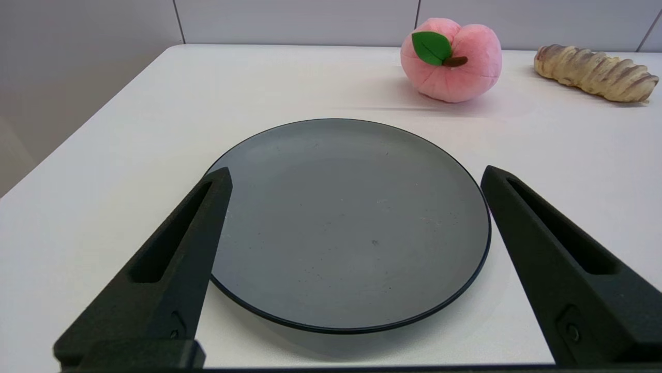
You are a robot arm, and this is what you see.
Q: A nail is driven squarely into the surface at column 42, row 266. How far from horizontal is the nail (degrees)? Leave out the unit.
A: 90
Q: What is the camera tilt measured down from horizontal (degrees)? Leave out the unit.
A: 40
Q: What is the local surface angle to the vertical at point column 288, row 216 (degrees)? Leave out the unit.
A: 88
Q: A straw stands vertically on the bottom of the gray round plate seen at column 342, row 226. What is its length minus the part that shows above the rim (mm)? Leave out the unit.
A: 15
